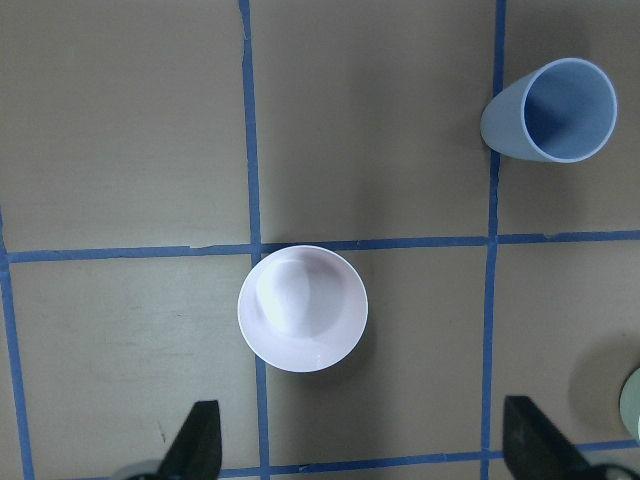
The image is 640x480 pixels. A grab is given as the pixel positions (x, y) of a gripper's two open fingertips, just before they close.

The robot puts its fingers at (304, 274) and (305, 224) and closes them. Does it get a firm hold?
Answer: Yes

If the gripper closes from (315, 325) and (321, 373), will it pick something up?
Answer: Yes

